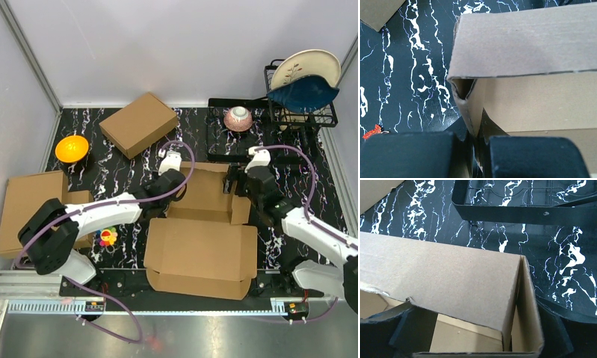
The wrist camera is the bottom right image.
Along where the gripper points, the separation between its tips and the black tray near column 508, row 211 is thirteen centimetres.
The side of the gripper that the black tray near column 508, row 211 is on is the right.
